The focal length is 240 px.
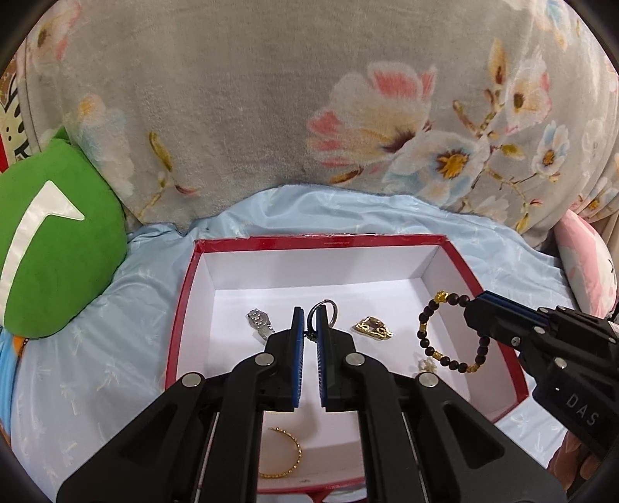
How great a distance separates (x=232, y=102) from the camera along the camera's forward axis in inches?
9.80

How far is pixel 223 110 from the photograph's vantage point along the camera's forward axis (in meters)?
0.255

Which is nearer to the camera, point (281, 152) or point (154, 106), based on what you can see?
point (154, 106)

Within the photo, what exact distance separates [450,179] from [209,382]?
1.540ft

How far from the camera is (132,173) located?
28.8 cm

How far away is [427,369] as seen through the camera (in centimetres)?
23.9

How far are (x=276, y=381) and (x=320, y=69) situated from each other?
0.306m

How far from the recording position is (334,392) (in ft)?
0.219

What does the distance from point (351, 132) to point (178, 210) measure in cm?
31.2

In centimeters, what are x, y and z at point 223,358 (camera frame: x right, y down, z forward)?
(-9.8, 12.3, 24.1)

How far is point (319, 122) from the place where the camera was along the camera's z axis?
0.288m

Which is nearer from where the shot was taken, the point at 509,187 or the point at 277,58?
the point at 277,58

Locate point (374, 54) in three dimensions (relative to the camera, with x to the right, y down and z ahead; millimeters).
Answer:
(79, -239, 208)

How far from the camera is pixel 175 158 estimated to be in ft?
0.956

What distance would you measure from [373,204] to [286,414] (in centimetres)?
33.7

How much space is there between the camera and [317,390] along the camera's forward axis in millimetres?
225

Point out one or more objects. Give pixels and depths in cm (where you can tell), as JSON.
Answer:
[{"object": "red box", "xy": [182, 321], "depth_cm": 18.8}, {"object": "pink pillow", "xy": [588, 263]}, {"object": "grey floral blanket", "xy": [309, 97], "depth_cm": 25.7}, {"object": "small silver ring", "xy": [310, 320]}, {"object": "gold hoop", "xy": [284, 455]}, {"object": "green round cushion", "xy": [50, 247]}]

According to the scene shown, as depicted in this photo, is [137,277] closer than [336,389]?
No
